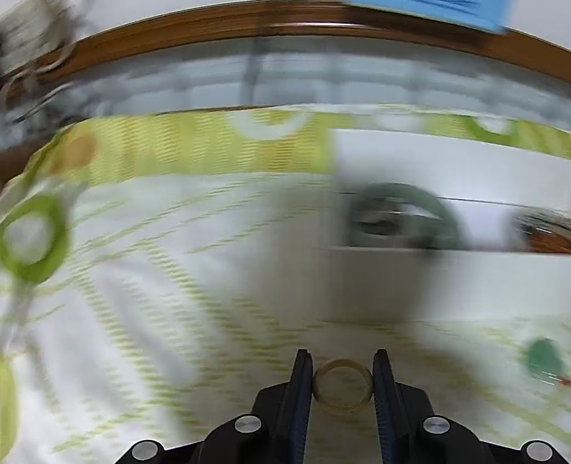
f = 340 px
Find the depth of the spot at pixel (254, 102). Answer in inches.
~15.1in
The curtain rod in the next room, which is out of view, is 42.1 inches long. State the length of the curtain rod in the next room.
The curtain rod in the next room is 42.1 inches long.
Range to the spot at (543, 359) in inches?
~4.6in
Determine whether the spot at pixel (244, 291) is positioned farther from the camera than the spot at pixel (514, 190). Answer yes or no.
no
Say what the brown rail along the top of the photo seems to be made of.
Polished wood
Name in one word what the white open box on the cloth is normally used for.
Storage
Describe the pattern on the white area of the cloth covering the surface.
It has yellow-green lines running across it in different directions.
